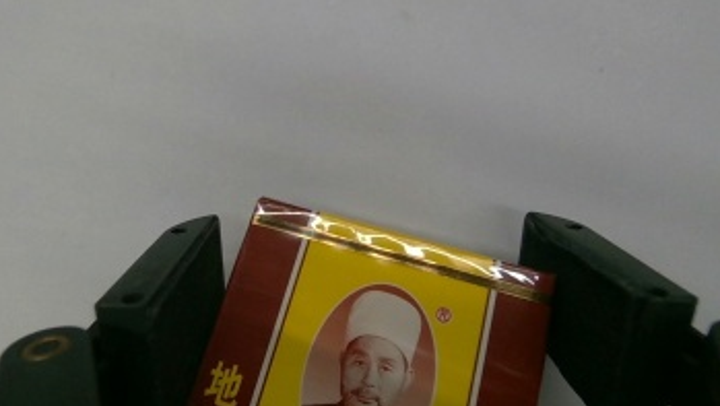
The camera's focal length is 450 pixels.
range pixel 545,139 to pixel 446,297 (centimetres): 7.0
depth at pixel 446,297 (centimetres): 8.1
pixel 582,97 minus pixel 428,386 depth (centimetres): 5.7
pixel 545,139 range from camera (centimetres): 12.9
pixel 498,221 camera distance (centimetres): 12.0
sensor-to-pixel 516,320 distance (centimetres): 8.1
